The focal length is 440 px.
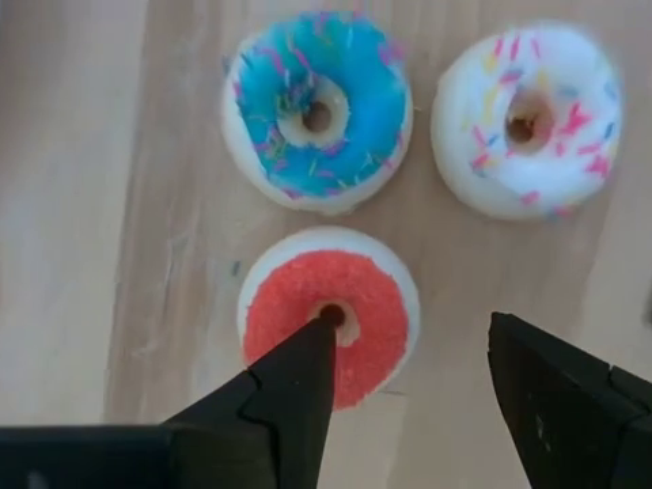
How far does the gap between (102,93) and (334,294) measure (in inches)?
3.41

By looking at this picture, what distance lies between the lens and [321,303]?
4.52 inches

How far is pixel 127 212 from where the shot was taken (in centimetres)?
13.5

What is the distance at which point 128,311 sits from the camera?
5.55 inches

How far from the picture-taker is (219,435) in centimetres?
4.4

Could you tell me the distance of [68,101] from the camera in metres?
0.13

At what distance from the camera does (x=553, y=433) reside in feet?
0.24

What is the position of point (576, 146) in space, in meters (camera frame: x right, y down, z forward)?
(0.063, -0.025, 0.104)

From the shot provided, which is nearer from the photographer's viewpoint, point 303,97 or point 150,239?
point 303,97

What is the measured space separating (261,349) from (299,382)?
46 mm

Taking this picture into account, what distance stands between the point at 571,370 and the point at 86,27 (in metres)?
0.14

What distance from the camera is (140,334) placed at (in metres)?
0.14

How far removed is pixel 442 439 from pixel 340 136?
10.4 cm

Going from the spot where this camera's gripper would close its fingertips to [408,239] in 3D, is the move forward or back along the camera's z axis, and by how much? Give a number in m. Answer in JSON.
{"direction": "forward", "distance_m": 0.025}

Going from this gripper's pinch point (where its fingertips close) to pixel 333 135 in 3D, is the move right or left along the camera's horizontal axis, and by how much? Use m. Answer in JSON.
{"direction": "left", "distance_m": 0.018}

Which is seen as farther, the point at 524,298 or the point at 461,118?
the point at 524,298

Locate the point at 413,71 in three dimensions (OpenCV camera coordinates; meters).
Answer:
(0.025, -0.049, 0.124)

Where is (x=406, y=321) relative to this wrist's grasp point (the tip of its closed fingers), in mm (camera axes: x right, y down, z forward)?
(1, 0, 9)

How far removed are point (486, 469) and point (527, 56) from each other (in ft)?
0.43

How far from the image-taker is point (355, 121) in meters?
0.11

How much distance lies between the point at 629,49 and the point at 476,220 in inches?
2.61

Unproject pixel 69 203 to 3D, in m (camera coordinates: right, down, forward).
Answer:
(-0.074, -0.012, 0.135)

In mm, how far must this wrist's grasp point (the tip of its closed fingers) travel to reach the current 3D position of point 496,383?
24

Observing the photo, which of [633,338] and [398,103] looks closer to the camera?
[398,103]

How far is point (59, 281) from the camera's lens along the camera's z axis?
0.14m
